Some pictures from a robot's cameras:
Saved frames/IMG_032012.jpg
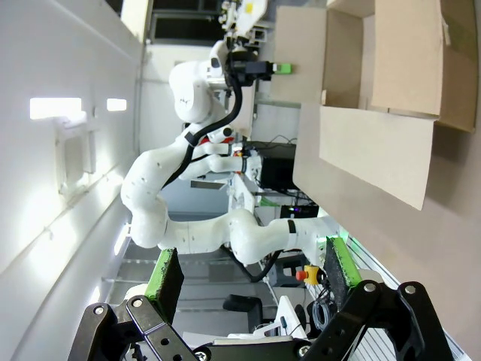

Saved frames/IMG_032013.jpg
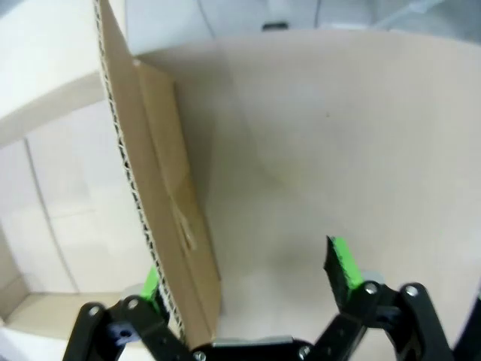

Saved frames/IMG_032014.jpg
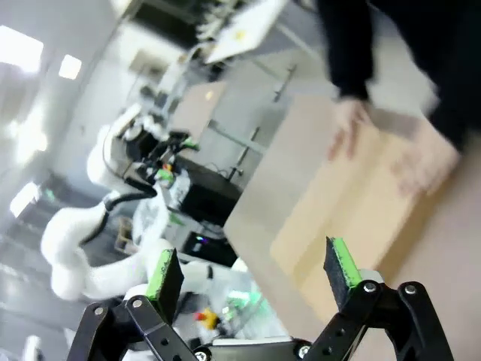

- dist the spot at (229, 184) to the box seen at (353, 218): 193 cm
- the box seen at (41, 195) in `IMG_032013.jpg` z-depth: 31 cm
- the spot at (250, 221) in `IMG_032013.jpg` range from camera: 31 cm
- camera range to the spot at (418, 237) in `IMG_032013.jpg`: 31 cm
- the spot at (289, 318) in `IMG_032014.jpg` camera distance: 61 cm
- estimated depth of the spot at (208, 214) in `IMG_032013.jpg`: 31 cm
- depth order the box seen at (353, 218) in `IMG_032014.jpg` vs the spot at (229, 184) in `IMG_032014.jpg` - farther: the spot at (229, 184) in `IMG_032014.jpg`
